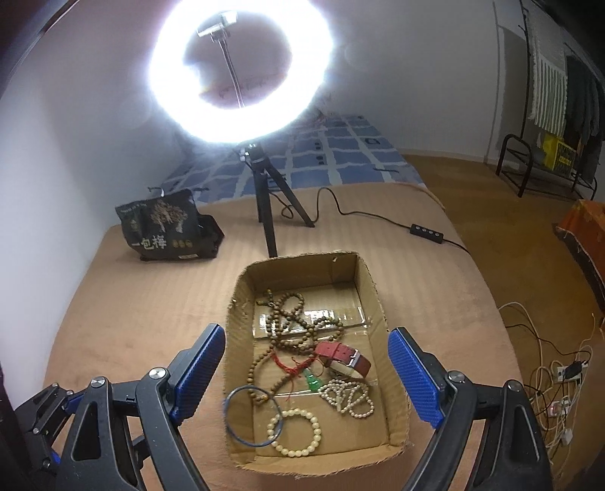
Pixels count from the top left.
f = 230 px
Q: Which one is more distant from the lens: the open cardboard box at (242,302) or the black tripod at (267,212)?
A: black tripod
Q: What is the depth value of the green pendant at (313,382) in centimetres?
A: 25.6
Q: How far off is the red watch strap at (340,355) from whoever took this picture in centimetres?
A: 22.2
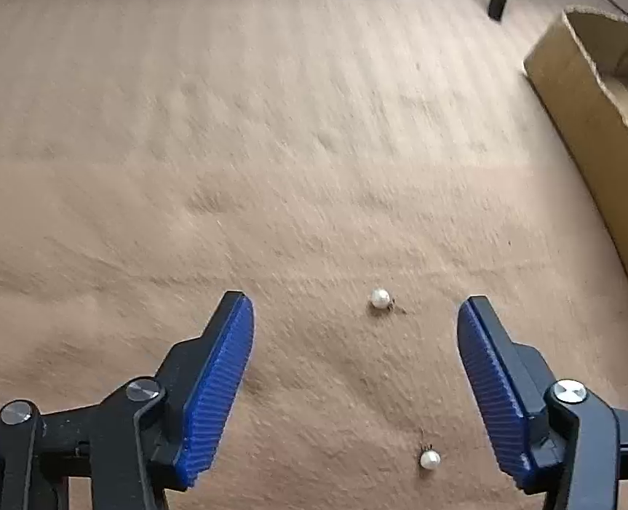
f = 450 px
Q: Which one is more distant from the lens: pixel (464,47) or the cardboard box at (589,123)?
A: pixel (464,47)
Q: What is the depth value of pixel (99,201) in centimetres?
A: 21.1
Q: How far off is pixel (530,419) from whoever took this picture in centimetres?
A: 7.1
